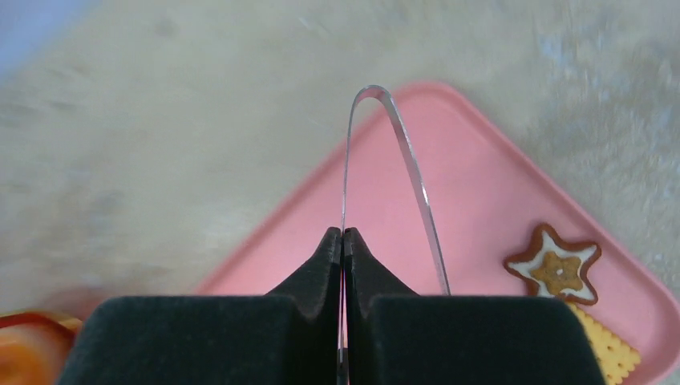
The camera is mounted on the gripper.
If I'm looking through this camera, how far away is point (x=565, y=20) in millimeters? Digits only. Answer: 213
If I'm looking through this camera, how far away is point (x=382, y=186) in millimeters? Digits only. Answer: 239
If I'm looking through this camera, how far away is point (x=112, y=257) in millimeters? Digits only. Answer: 310
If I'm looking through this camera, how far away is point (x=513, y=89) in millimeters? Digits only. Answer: 220
